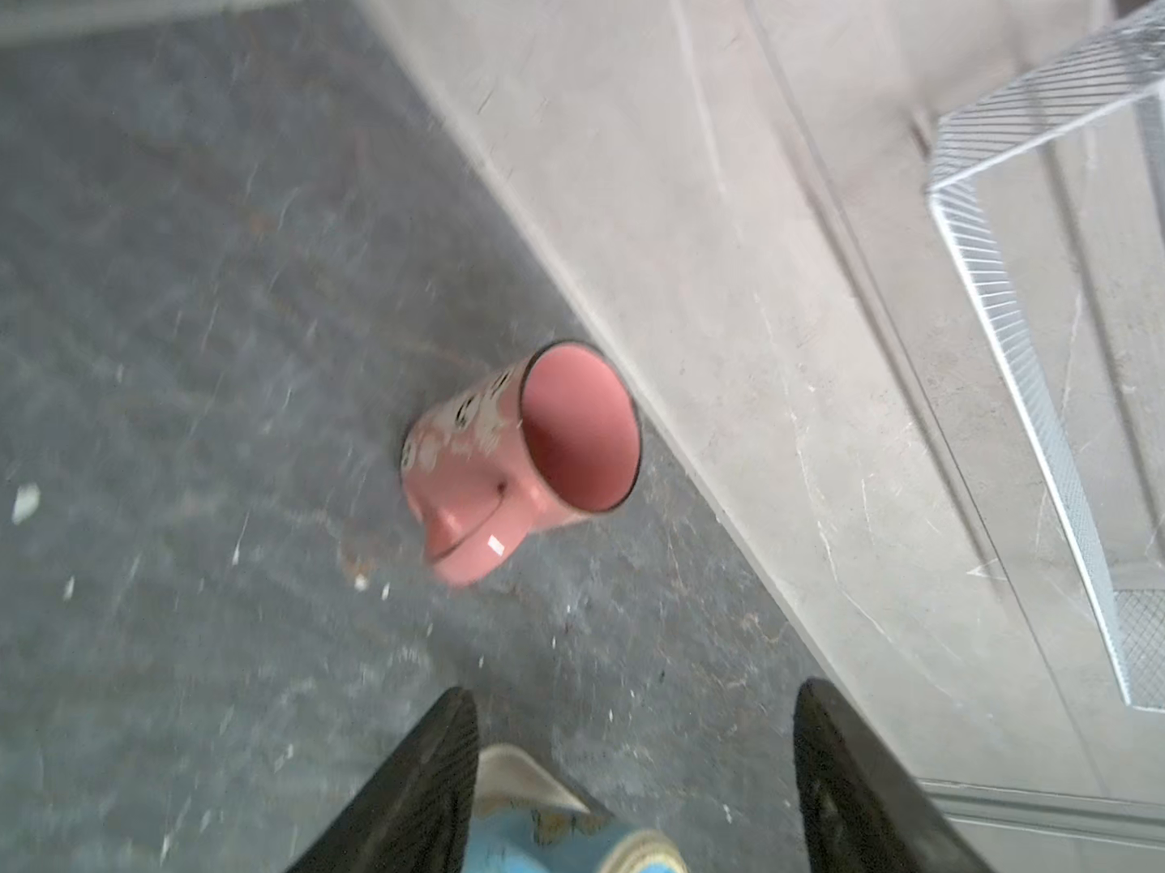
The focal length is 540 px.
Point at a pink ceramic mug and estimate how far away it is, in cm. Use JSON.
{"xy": [523, 455], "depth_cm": 24.6}
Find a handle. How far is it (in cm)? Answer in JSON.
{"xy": [474, 557], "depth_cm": 23.3}
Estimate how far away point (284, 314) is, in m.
0.295
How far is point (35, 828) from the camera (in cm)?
18.8
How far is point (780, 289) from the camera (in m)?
0.445
